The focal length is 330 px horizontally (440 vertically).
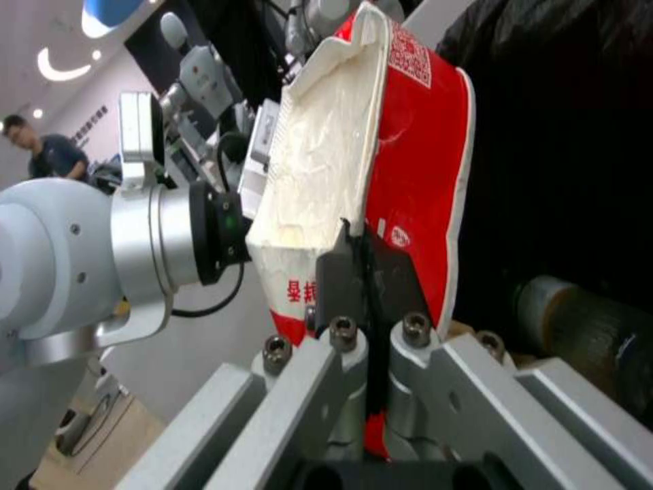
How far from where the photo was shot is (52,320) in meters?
0.23

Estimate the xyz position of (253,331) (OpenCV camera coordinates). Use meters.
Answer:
(-0.149, 0.130, 0.676)

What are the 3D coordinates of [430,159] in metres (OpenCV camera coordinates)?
(0.050, -0.031, 0.161)

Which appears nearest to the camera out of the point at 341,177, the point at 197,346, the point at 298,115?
the point at 341,177

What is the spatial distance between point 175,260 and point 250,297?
40.9 centimetres

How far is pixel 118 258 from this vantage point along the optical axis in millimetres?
249

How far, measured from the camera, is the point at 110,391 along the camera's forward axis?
1882 mm

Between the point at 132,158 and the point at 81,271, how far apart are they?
0.07 m

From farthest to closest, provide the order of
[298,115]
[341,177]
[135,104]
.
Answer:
1. [135,104]
2. [298,115]
3. [341,177]

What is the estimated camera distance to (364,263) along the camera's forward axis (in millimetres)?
122

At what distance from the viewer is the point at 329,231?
0.486ft

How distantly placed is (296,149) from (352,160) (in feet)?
0.14

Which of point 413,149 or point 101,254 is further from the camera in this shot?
point 101,254

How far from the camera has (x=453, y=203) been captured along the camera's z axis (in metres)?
0.16

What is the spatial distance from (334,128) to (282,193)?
37 millimetres

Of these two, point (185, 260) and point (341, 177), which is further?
point (185, 260)

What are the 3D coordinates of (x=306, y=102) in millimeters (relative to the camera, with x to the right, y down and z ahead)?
(-11, -59, 181)

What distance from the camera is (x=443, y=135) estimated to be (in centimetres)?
16.2

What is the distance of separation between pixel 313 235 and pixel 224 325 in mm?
557

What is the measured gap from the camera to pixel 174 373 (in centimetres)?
65.4

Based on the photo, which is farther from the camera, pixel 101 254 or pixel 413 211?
pixel 101 254

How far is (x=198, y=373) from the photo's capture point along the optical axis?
2.176ft

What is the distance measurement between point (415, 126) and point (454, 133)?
0.02m
